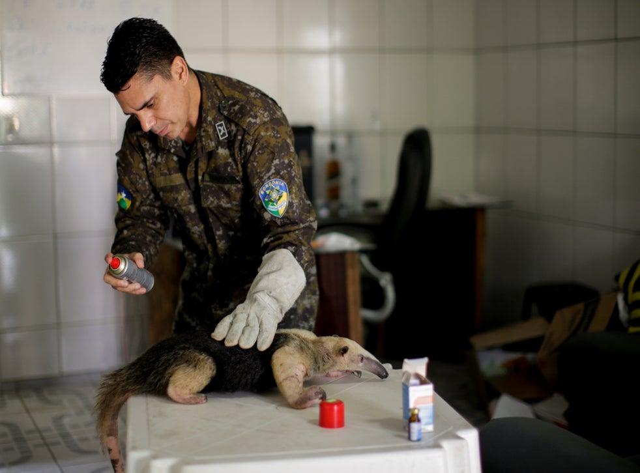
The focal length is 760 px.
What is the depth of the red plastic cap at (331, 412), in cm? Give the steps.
Edges: (331, 398), (331, 429)
Actual size: about 5.8 cm
Apparent size = 429 - 398 = 31 px
Distance from the camera = focal length * actual size / apparent size = 760 * 5.8 / 31 = 142.2 cm
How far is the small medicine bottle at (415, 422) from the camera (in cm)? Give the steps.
Edges: (413, 407), (415, 441)
Actual size: about 6.2 cm
Apparent size = sqrt((415 - 413)^2 + (441 - 407)^2) = 34 px
Distance from the camera = focal length * actual size / apparent size = 760 * 6.2 / 34 = 138.6 cm
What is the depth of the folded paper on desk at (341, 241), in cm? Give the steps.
Edges: (312, 246), (364, 244)
Actual size: about 22.2 cm
Apparent size = sqrt((364 - 312)^2 + (246 - 244)^2) = 52 px
Distance from the camera = focal length * actual size / apparent size = 760 * 22.2 / 52 = 324.5 cm
